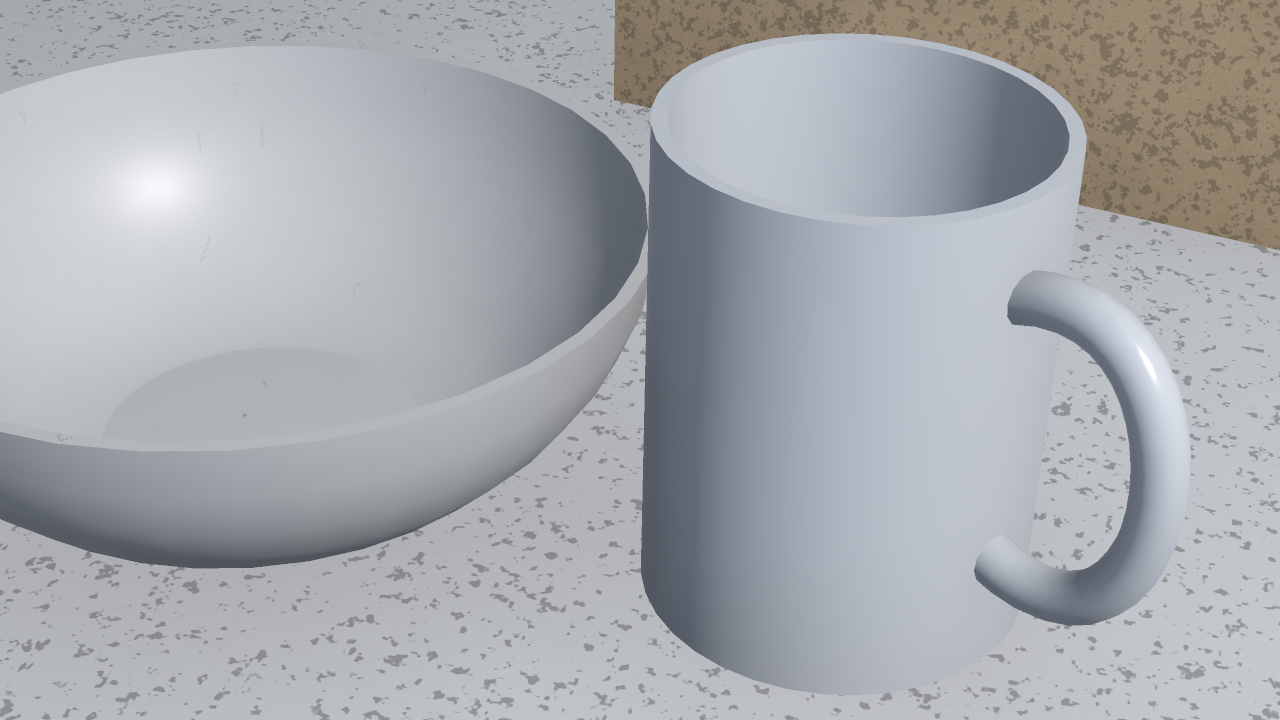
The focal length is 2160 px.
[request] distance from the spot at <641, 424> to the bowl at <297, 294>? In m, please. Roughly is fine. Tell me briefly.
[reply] I get 0.09 metres.
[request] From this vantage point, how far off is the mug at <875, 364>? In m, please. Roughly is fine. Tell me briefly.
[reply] Its depth is about 0.37 metres.
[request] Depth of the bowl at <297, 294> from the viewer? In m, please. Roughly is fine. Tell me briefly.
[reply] Roughly 0.51 metres from the viewpoint.
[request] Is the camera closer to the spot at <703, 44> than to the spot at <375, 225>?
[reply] No.
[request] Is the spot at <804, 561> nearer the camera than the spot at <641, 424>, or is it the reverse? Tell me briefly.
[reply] I'd say the spot at <804, 561>.
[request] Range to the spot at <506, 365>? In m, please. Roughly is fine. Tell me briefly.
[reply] The depth is 0.48 metres.
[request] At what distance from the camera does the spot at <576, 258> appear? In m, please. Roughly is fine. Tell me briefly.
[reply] Looks like 0.48 metres.
